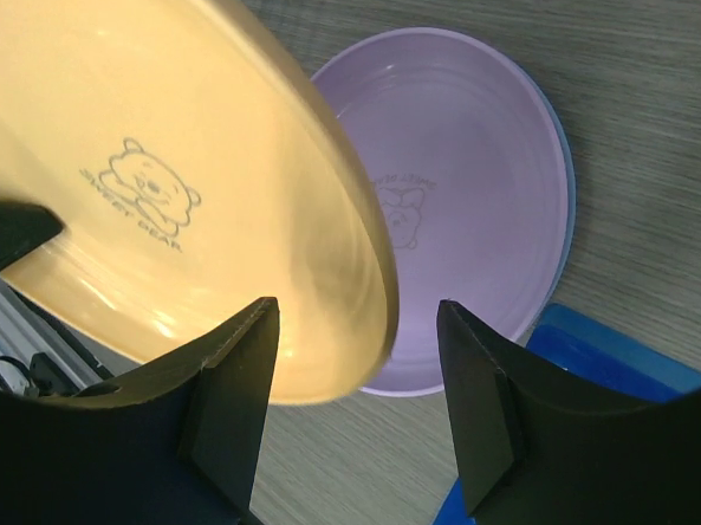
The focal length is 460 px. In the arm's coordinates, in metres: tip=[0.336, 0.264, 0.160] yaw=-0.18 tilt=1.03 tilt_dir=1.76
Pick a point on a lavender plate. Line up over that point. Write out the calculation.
Lavender plate: at (450, 129)
Where the gripper would land: (356, 309)
Offset right in the picture ~ -0.011 m (measured in the arm's xy plane; from this camera angle, the point appears right of the landing spot)
Offset up in the picture ~ 0.093 m
Picture right, in the arm's axes = (cos(yaw), sin(yaw)) = (cos(-0.18), sin(-0.18)) = (0.984, -0.179)
Picture up, in the arm's axes = (-sin(yaw), cos(yaw)) = (0.179, 0.984)
Move = offset right * picture right + offset up * picture up = -0.011 * (0.984, -0.179) + 0.093 * (0.179, 0.984) = (0.006, 0.093) m
Goal = tip + move = (0.336, 0.264) + (0.006, 0.093) = (0.342, 0.357) m
Length of the move = sqrt(0.006**2 + 0.093**2) = 0.093 m
Lined up to begin with (within 0.02 m)? 0.093 >= 0.02, so no
